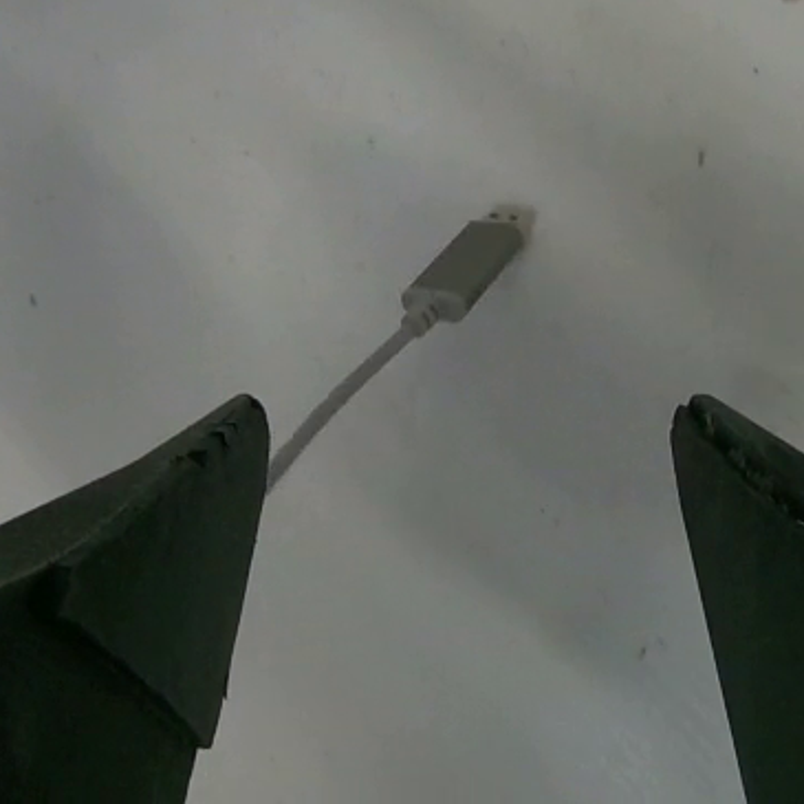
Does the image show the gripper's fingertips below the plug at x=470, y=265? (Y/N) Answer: Y
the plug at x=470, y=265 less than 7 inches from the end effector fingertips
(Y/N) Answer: Y
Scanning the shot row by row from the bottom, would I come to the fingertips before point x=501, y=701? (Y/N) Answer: N
